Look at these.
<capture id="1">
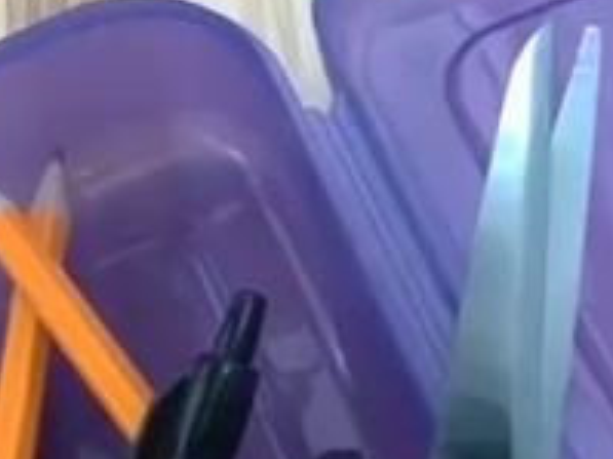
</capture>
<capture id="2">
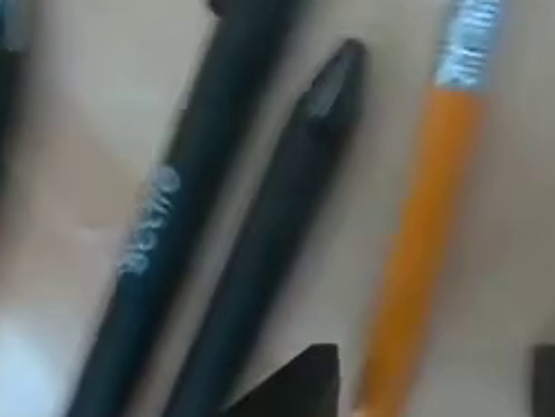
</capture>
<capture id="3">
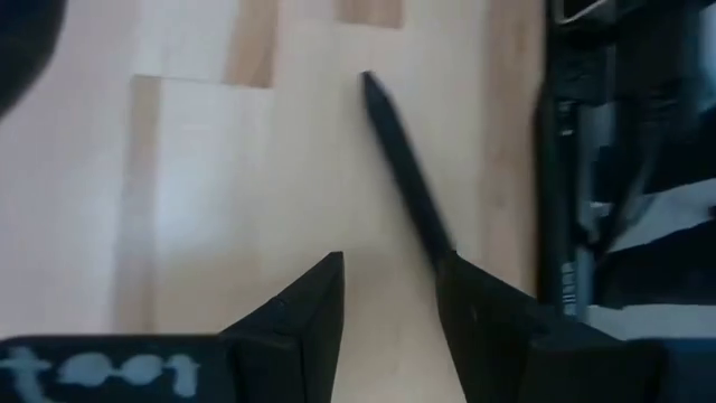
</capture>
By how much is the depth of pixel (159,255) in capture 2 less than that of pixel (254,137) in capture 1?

7.2 centimeters.

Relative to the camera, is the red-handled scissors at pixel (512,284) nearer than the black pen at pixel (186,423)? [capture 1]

Yes.

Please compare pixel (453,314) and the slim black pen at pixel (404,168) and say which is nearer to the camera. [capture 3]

Pixel (453,314).

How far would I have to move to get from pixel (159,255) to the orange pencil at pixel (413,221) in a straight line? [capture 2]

Approx. 4.0 centimeters.

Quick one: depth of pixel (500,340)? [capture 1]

Approx. 12.0 centimeters.

